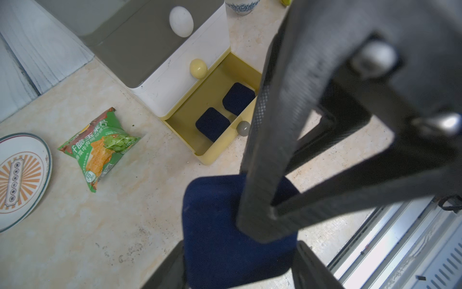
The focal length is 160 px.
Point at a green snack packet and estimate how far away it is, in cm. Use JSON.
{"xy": [98, 146], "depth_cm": 30.0}
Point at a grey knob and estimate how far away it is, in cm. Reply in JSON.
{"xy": [244, 125], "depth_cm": 30.4}
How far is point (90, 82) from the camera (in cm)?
40.7
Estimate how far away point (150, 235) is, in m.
0.302
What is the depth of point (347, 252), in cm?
27.6
